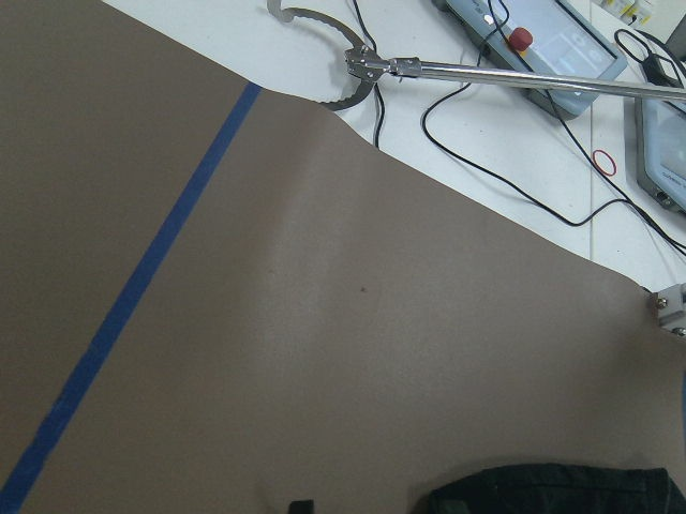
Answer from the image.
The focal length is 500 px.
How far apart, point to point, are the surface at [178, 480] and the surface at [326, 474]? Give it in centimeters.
~7.3 cm
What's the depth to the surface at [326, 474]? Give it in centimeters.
~25.8 cm
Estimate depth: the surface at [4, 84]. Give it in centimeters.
~28.2 cm
